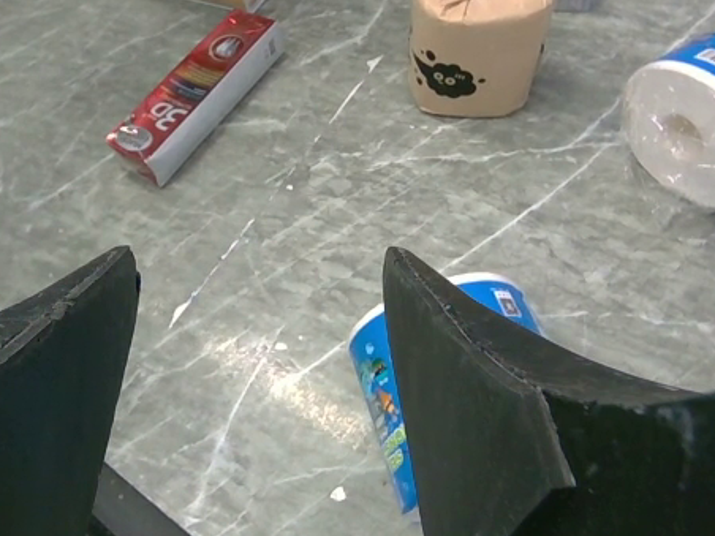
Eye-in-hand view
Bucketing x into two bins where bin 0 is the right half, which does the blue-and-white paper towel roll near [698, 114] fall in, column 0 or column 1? column 0
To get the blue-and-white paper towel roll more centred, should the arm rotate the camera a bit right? yes
